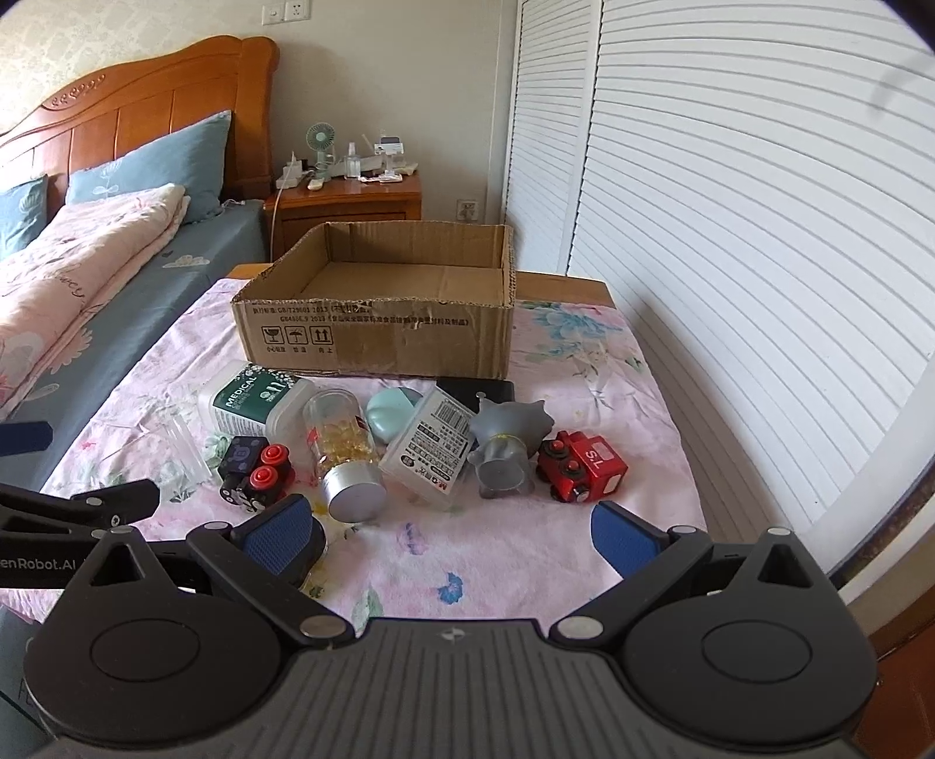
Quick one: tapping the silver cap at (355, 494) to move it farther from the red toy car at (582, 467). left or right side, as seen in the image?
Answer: right
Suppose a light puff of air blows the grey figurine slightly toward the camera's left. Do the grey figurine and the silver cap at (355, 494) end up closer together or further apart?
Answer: closer together
